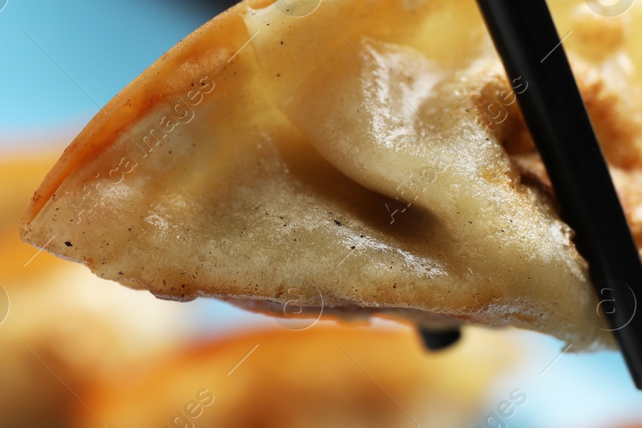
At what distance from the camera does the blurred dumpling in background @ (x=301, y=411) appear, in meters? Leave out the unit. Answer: 0.329
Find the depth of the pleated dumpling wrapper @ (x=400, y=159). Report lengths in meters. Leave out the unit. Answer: 0.193
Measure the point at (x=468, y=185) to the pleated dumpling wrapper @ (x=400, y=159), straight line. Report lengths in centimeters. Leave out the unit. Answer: 0.8
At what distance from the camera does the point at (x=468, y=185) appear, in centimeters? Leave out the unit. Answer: 19.3
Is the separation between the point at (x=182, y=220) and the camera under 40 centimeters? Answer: yes
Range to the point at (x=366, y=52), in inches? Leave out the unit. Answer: 7.8
